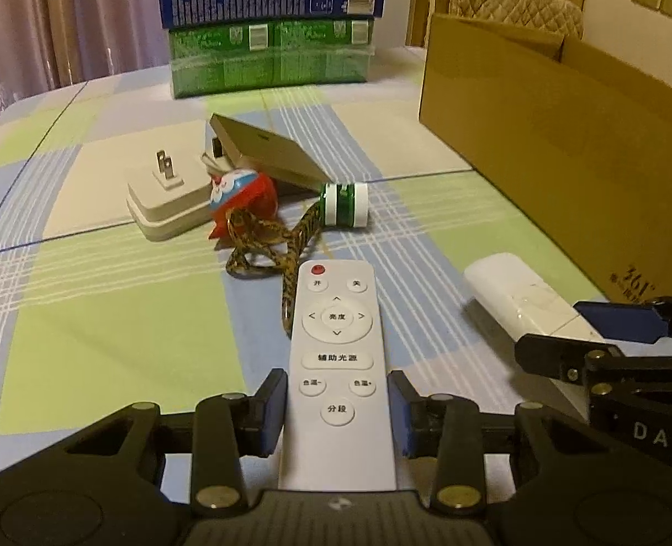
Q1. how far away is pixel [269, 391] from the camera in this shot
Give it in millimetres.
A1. Approx. 125 millimetres.

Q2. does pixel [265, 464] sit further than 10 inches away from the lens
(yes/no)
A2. No.

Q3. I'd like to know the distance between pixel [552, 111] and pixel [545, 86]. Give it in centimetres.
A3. Approx. 1.9 centimetres.

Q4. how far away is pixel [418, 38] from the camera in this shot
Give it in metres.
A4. Approx. 0.711 metres.

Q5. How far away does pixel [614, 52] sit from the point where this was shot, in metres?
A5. Approx. 0.719 metres.

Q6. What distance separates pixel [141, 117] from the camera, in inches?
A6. Approx. 17.0 inches.

